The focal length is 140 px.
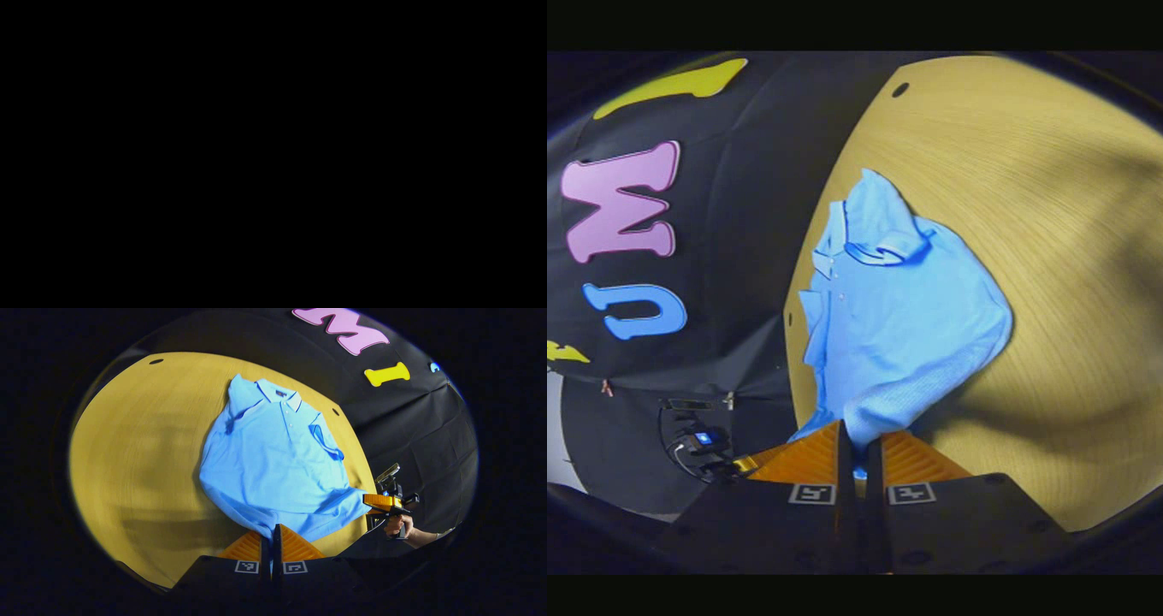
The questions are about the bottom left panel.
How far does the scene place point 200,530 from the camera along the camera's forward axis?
141 mm

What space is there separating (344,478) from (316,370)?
20.01 inches

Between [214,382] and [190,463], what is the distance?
0.252 metres

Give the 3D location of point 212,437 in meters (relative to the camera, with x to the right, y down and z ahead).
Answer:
(-0.096, -0.050, 0.199)

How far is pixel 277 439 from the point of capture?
0.907ft

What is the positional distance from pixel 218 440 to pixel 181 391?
0.175m

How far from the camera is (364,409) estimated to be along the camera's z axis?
649mm

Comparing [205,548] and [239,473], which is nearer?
[205,548]

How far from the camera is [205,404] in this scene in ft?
0.737

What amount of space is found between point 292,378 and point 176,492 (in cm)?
64.1

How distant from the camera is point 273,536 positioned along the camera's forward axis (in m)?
0.115

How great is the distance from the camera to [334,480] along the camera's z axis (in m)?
0.326

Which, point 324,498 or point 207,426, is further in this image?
point 324,498

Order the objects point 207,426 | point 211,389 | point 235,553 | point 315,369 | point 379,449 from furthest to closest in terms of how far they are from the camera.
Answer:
point 379,449
point 315,369
point 211,389
point 207,426
point 235,553

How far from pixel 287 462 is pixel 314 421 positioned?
0.229 meters

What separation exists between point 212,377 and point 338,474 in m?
0.456

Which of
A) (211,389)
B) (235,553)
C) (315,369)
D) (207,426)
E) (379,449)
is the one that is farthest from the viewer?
(379,449)

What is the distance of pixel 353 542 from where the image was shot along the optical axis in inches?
11.15

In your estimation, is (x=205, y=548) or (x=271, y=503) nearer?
(x=205, y=548)

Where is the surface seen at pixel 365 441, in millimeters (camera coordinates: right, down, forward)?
(579, -168, 709)

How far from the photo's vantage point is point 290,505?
22.7 centimetres

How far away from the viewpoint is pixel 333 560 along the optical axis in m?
0.061

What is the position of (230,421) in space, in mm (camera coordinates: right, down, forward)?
(-78, -89, 227)
